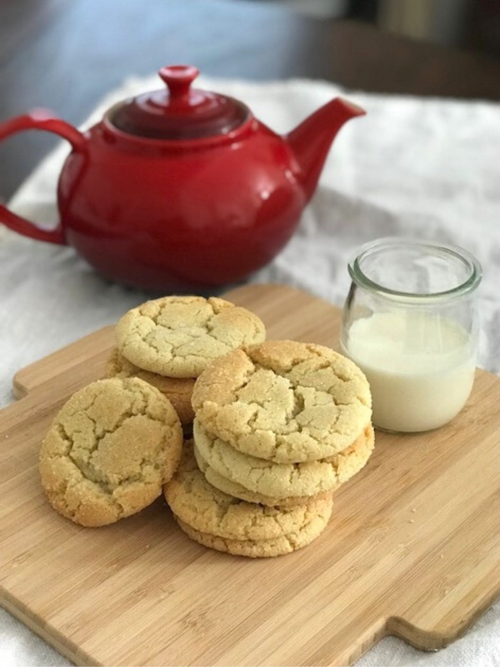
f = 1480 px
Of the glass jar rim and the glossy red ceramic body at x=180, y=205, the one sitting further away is the glossy red ceramic body.
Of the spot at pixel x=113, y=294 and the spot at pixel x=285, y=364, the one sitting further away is the spot at pixel x=113, y=294.
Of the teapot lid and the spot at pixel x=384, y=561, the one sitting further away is the teapot lid.
